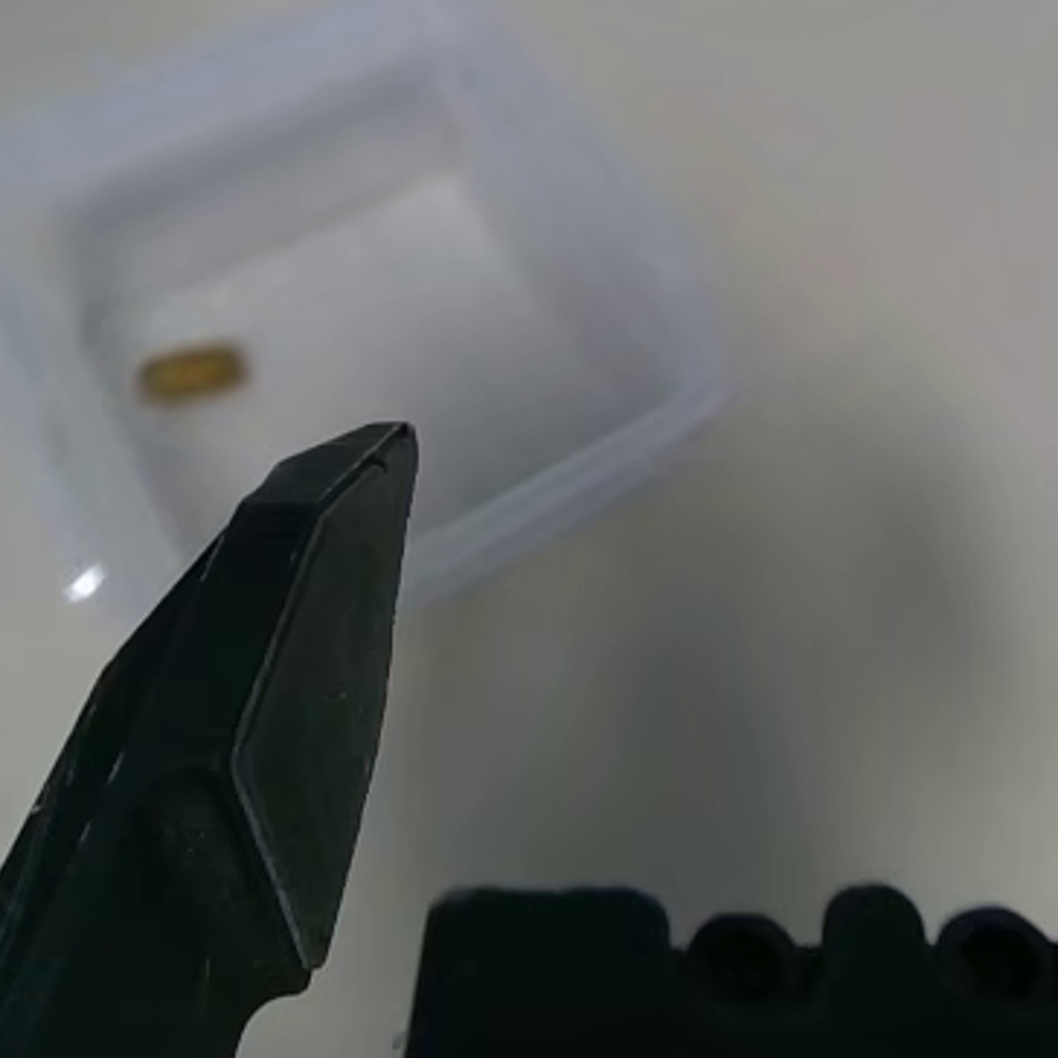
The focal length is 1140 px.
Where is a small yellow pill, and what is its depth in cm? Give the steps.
Location: (193, 370)
Opposite edges: (139, 385), (247, 361)
Size in the image = √((247 - 139)² + (385 - 361)²) = 111 px
Actual size ≈ 2.2 cm
Depth = focal length · actual size / size in the image = 1140 · 2.2 / 111 = 22.6 cm
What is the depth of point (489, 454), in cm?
21.3
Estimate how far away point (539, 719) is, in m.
0.187
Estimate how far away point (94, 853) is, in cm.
7.0
